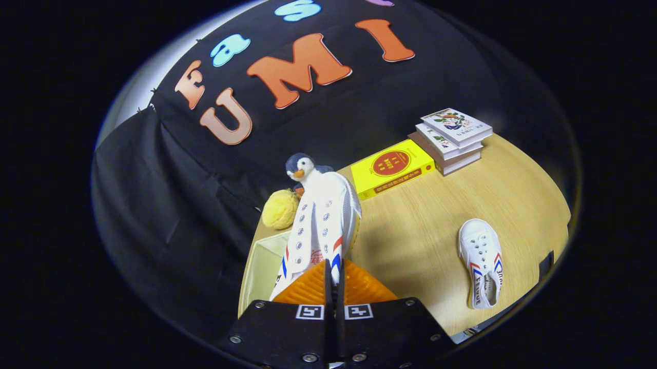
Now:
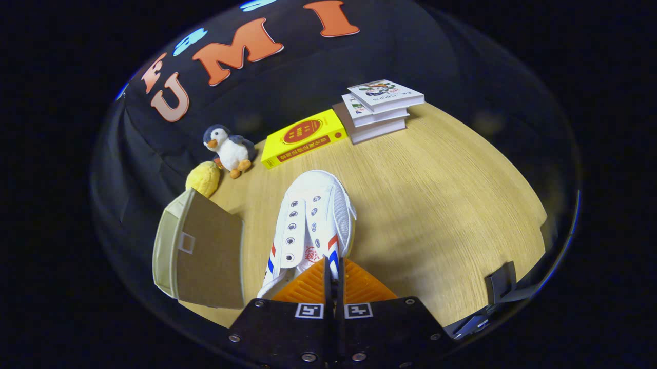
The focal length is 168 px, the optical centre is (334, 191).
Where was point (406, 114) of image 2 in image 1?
[481, 146]
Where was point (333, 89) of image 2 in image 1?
[402, 117]
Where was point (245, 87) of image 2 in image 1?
[316, 113]
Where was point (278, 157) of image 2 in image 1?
[375, 189]
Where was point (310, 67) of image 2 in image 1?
[381, 96]
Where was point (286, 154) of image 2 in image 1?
[382, 186]
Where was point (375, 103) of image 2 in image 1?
[461, 138]
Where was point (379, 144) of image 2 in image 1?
[465, 175]
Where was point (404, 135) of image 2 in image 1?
[480, 165]
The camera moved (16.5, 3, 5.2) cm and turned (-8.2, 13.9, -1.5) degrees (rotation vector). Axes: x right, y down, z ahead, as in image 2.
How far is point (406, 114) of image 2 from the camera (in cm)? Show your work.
In image 1: (481, 146)
Lens distortion: too large to triangulate
Depth by eye ~ 36.6 cm
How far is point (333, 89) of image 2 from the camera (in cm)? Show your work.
In image 1: (402, 117)
Lens distortion: too large to triangulate
Depth by eye ~ 58.2 cm
